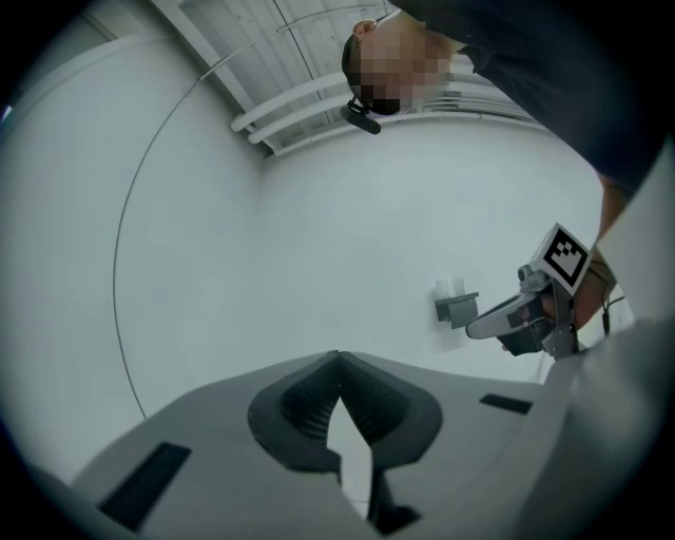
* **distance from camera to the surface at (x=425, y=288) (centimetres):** 73.5
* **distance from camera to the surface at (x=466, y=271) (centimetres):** 69.2
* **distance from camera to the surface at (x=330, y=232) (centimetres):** 96.8
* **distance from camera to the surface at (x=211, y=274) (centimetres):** 71.5
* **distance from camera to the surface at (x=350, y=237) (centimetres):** 92.1
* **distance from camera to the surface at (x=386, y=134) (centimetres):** 109.0
